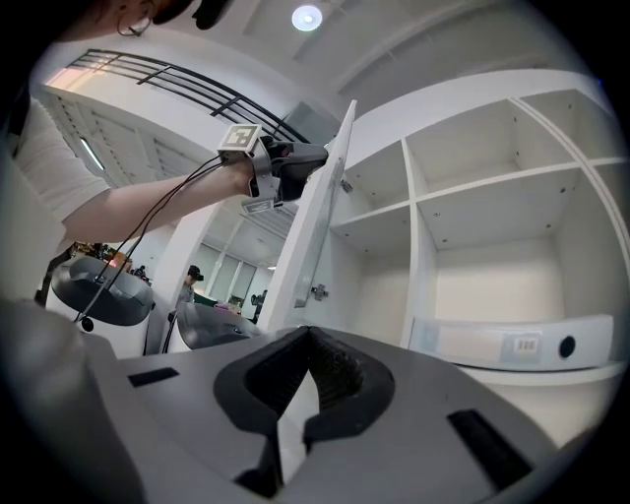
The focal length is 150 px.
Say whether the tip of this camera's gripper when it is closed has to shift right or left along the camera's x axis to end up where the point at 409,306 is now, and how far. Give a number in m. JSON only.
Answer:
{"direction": "right", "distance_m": 0.162}

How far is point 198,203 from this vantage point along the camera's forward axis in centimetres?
21.9

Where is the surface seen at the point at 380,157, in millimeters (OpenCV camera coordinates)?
(260, -370, 499)

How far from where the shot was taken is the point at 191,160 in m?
1.612

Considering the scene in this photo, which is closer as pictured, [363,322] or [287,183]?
[287,183]

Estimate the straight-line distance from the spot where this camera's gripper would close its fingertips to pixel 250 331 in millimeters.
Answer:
780

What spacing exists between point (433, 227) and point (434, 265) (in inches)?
4.12

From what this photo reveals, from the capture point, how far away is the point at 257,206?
236 mm

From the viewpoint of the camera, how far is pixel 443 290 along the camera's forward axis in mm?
343

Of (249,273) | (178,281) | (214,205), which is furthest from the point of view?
(249,273)

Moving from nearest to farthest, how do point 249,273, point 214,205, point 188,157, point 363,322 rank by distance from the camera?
point 363,322, point 214,205, point 188,157, point 249,273

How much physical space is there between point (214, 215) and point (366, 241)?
135.8 centimetres

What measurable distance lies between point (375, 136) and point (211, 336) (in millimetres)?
1725

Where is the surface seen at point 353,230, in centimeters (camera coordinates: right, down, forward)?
(12.9, -6.9, 46.9)

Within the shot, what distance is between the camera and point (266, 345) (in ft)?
0.249

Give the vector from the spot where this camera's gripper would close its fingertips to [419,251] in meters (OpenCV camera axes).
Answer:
(0.207, -0.054, 0.141)

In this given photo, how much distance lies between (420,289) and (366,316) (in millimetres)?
322

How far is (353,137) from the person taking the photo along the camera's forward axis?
1389 millimetres

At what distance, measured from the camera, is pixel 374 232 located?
0.445m

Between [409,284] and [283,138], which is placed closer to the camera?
[409,284]

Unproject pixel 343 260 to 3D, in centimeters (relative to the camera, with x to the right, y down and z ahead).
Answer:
(10.4, 3.0, 52.8)

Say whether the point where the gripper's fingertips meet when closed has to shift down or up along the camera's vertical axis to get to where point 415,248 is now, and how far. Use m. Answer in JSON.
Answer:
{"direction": "up", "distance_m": 0.059}

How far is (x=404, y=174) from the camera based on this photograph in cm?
52.6

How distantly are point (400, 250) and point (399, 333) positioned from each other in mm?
280

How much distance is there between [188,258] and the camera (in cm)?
100.4

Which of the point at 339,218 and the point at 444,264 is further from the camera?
the point at 339,218

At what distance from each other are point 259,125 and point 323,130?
383.8 cm
